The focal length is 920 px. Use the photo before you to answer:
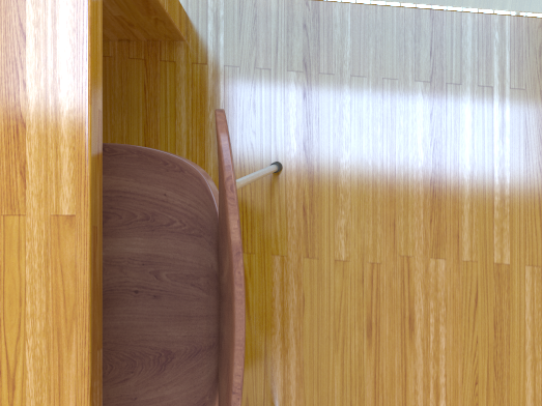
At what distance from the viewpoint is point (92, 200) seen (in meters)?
0.92

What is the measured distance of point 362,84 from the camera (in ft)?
4.96

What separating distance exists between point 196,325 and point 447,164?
0.57 metres

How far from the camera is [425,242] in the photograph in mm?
1490

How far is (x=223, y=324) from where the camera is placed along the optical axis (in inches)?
39.7

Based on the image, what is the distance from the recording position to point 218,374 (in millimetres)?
1087

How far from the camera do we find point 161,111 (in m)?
1.53

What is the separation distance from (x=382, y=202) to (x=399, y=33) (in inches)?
10.9

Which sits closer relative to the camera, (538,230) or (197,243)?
(197,243)

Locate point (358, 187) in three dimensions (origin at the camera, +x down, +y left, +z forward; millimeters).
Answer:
(-24, -143, 1503)

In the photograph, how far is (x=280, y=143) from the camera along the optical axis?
1515 mm

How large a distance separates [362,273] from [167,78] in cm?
45

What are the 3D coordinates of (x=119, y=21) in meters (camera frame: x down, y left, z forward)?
(-0.27, 0.23, 1.41)

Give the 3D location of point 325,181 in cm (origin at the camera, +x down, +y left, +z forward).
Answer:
(-3, -9, 151)

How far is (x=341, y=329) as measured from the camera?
58.7 inches

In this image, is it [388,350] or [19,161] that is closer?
[19,161]

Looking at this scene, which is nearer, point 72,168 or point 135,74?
point 72,168

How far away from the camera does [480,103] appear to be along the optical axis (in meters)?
1.50

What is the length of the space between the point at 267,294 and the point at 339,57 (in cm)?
41

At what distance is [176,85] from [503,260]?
606 mm

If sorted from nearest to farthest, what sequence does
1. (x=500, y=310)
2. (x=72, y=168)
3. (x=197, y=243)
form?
1. (x=72, y=168)
2. (x=197, y=243)
3. (x=500, y=310)

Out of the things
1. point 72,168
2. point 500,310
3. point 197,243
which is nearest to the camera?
point 72,168

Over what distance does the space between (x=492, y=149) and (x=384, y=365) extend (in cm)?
39
